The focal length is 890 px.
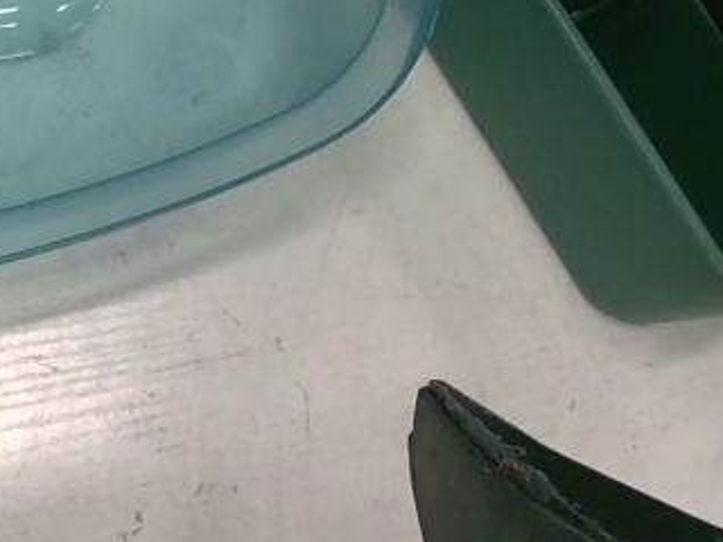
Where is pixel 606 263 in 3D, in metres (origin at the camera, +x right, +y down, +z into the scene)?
(0.084, -0.003, 0.328)

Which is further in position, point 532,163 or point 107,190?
point 532,163

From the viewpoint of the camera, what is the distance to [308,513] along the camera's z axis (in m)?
0.31

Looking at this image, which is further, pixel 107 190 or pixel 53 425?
pixel 53 425

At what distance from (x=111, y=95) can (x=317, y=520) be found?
17.0 cm

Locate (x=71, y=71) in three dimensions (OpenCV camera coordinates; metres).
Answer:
(-0.106, -0.073, 0.314)

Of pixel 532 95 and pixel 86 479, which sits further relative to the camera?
pixel 532 95

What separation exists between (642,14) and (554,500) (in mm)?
276

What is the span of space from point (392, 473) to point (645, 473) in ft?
0.33

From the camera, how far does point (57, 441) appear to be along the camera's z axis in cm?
28.8

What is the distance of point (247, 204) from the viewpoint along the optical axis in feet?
1.07

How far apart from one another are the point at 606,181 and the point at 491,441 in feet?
0.66

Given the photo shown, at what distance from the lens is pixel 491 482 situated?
4.25 inches

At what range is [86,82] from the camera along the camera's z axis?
12.40 inches

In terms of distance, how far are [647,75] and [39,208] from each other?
0.23 metres

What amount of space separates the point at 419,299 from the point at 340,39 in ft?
0.33

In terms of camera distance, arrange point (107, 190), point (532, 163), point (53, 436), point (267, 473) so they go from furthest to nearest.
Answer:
1. point (532, 163)
2. point (267, 473)
3. point (53, 436)
4. point (107, 190)

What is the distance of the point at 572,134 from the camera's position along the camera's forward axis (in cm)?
30.2

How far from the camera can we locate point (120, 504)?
0.29 m

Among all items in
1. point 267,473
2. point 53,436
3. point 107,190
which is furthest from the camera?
point 267,473

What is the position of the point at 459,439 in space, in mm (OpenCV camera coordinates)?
(13, 23, 122)

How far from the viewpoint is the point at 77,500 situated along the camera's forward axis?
0.29 meters

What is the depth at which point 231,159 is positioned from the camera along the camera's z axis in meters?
0.24
